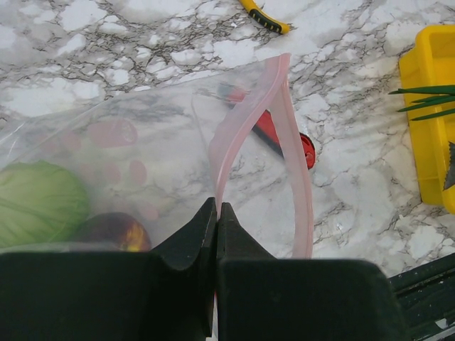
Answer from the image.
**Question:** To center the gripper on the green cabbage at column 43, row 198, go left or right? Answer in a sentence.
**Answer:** Horizontally, the green cabbage at column 43, row 198 is offset from the gripper to the left.

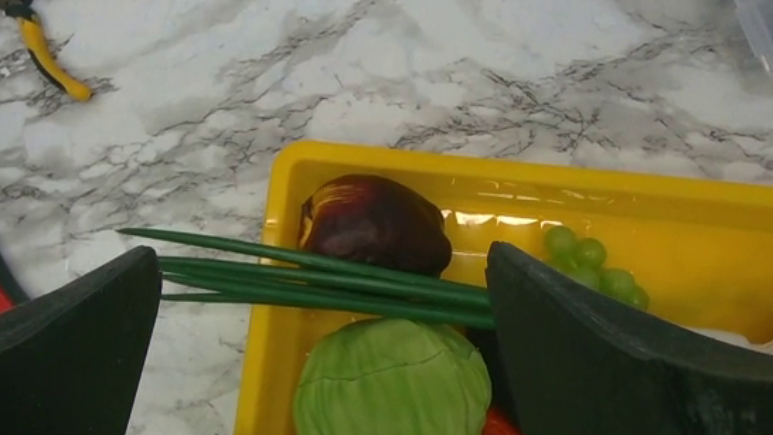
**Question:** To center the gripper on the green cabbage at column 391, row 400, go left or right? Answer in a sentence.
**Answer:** Horizontally, the green cabbage at column 391, row 400 is offset from the gripper to the right.

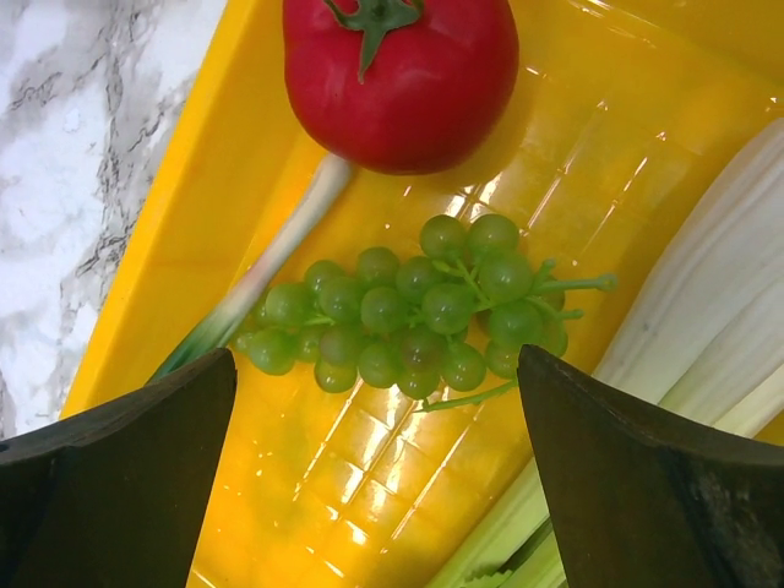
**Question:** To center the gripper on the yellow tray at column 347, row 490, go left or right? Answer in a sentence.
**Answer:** Horizontally, the yellow tray at column 347, row 490 is offset from the gripper to the left.

